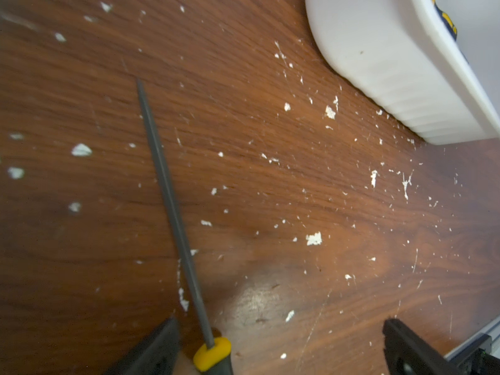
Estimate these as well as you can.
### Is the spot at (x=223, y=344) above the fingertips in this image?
No

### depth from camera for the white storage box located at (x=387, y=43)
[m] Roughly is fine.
0.11 metres

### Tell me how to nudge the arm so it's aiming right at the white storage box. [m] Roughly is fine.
Right 0.06 metres; up 0.11 metres

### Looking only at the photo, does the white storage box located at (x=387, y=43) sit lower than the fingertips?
No

